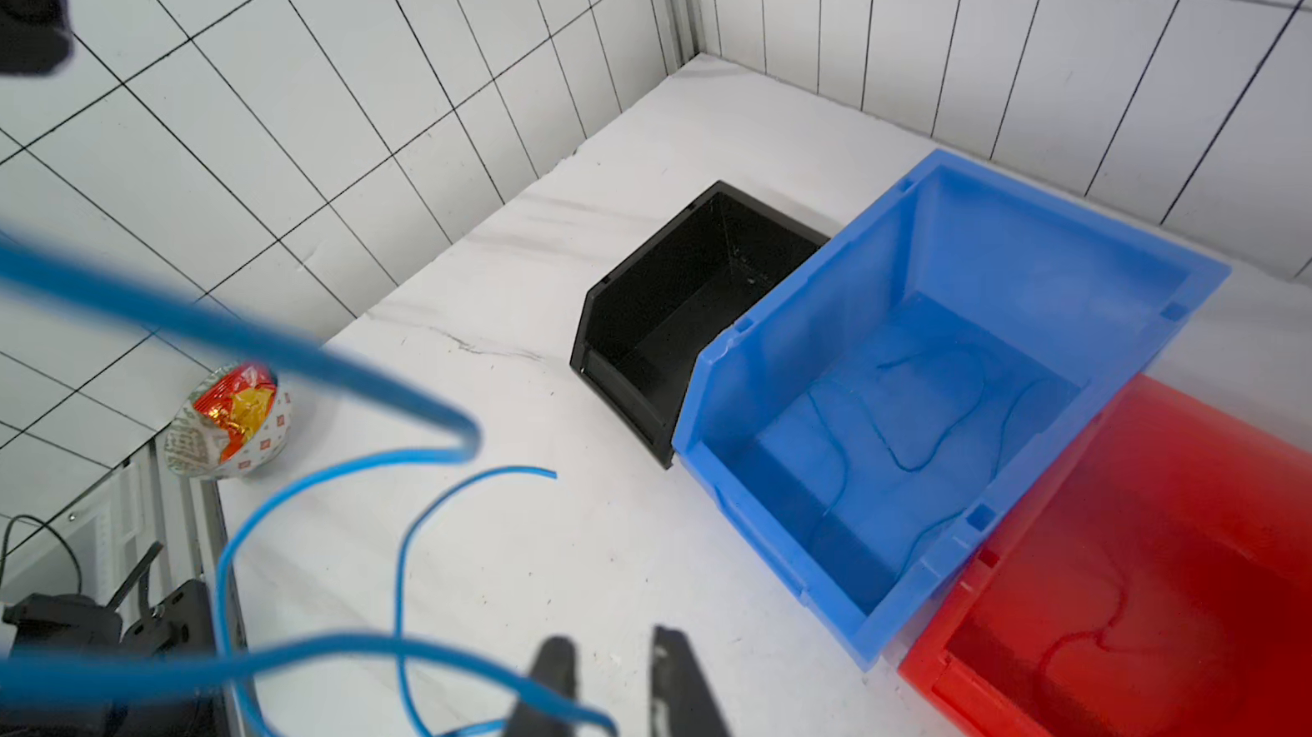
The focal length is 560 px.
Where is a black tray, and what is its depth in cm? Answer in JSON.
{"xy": [726, 248], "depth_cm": 48.5}
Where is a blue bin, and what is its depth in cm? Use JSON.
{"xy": [893, 394], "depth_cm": 39.0}
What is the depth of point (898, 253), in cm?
38.1
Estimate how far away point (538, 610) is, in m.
0.382
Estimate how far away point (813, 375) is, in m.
0.405
